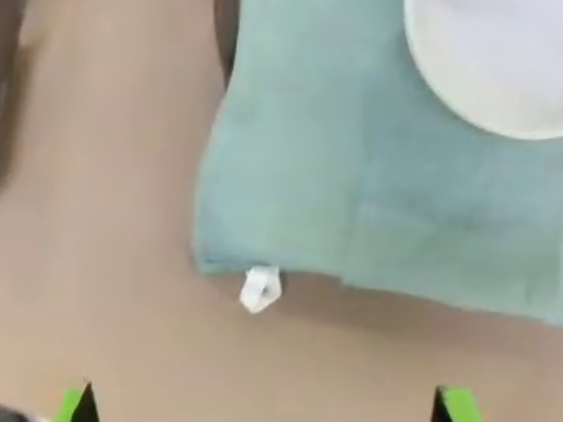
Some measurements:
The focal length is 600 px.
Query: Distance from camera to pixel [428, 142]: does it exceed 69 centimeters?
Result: No
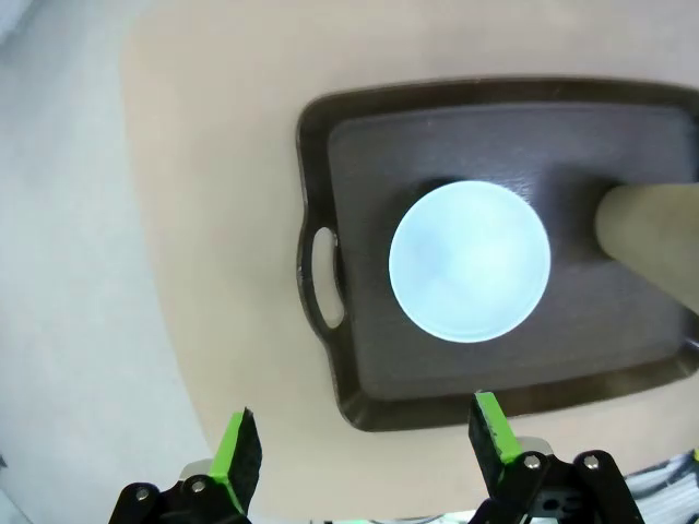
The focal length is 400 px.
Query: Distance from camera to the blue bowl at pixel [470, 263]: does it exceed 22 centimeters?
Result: Yes
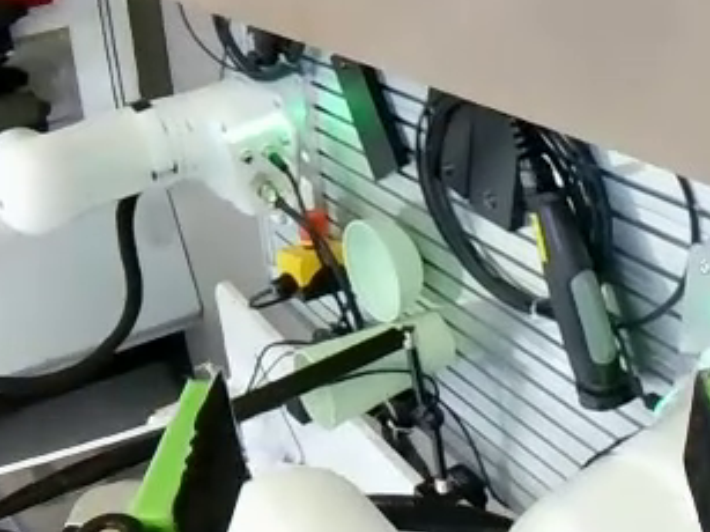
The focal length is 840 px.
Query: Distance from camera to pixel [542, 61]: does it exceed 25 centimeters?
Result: Yes
